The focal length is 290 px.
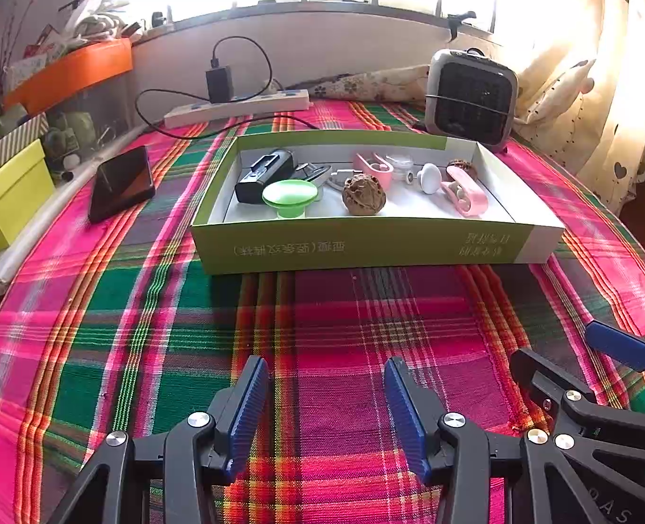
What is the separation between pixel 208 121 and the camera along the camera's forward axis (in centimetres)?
43.0

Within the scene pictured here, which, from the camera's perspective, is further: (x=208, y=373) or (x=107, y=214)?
(x=107, y=214)

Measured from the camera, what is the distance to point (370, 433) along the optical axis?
0.102m

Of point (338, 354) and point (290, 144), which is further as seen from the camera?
point (290, 144)

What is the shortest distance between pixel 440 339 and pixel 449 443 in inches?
3.02

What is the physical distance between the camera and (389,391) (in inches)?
3.98

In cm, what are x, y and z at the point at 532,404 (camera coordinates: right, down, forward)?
(10.4, 6.7, 10.3)

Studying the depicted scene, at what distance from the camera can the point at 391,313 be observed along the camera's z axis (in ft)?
0.481

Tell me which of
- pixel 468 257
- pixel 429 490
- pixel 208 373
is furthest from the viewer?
pixel 468 257

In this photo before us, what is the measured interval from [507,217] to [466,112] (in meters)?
0.177

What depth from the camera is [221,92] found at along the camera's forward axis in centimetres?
42.3

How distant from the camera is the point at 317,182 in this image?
204mm

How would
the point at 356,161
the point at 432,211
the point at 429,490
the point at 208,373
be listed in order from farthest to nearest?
the point at 356,161 → the point at 432,211 → the point at 208,373 → the point at 429,490

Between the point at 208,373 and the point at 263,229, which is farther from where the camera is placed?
the point at 263,229

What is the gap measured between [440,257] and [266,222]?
0.337 ft

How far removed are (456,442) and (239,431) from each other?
61mm

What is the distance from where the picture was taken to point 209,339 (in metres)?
0.135

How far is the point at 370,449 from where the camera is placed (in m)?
0.097

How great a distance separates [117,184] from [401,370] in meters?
0.320

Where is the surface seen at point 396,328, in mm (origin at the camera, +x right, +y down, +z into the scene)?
(37, 33, 140)

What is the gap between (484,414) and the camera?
0.340ft

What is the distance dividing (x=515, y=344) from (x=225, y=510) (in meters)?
0.161

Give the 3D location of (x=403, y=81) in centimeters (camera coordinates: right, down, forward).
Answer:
(14.8, -34.3, 45.9)
